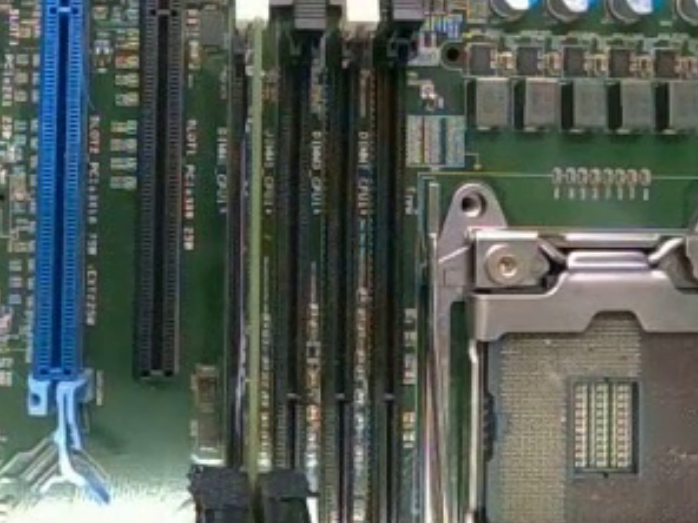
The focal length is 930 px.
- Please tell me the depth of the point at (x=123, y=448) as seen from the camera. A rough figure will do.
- ~20 centimetres.
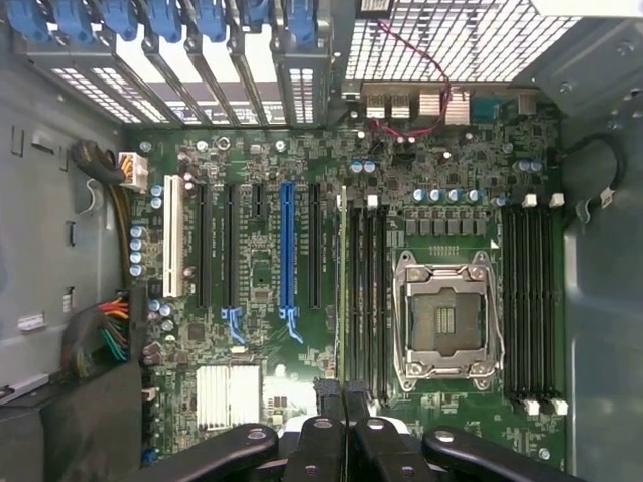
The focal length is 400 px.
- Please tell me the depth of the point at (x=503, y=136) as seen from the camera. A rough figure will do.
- ~30 centimetres.
